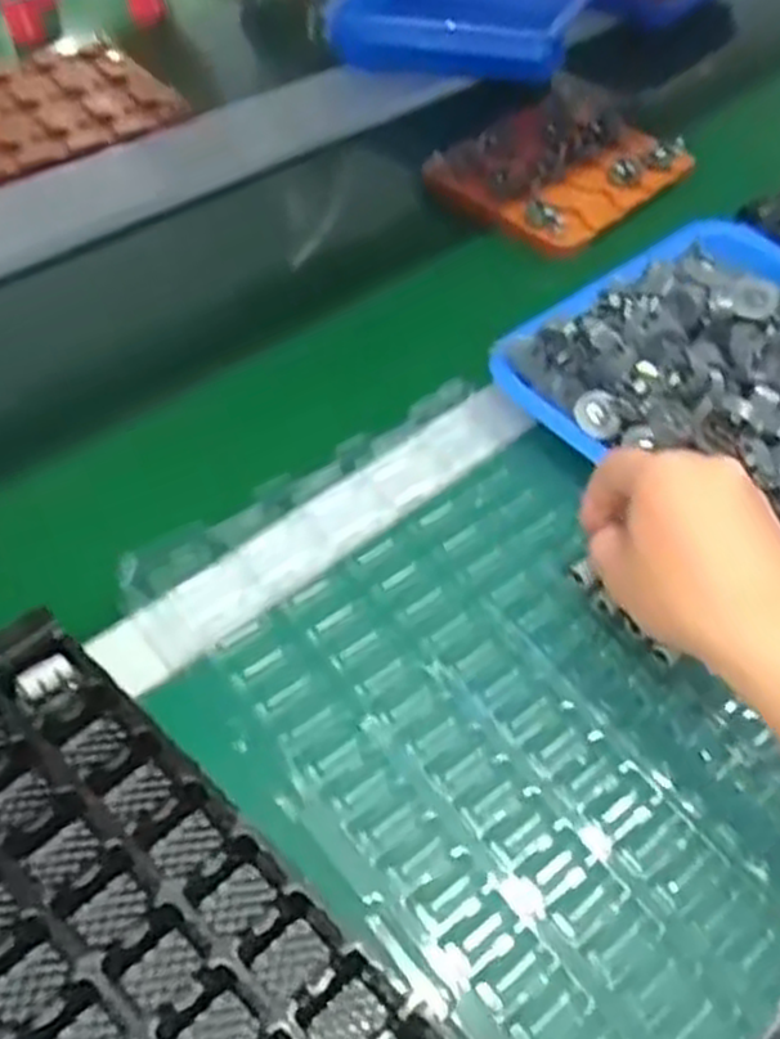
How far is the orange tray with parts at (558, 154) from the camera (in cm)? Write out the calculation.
Opposite edges: (422, 177), (693, 158)
True span ≈ 22.2 cm
Span in the image = √((693 - 422)² + (177 - 158)²) = 272 px
Focal length ≈ 950 px
Depth = focal length · true span / span in the image = 950 · 22.2 / 272 = 77.5 cm
